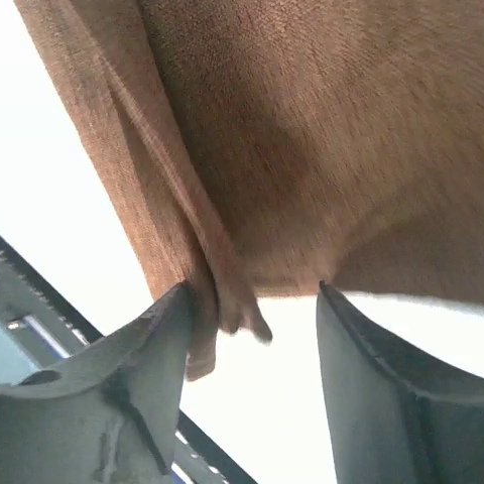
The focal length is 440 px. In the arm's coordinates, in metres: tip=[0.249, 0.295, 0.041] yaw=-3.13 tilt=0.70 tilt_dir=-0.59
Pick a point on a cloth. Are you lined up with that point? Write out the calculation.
Cloth: pixel (321, 141)
Where the gripper would land, going straight down: (280, 268)
Gap right in the picture ≈ 0.013 m
Gap up in the picture ≈ 0.050 m
Picture right, in the arm's axes = (cos(yaw), sin(yaw)) = (cos(-3.13), sin(-3.13)) = (-1.000, -0.012)
Picture up, in the arm's axes = (-sin(yaw), cos(yaw)) = (0.012, -1.000)
Move = gap right × picture right + gap up × picture up = 0.013 × (-1.000, -0.012) + 0.050 × (0.012, -1.000) = (-0.012, -0.050) m
New position = tip + move = (0.249, 0.295) + (-0.012, -0.050) = (0.237, 0.245) m
Distance to move = √((-0.012)² + (-0.050)²) = 0.051 m
Lined up (within 0.02 m)? 0.051 ≥ 0.02, so no
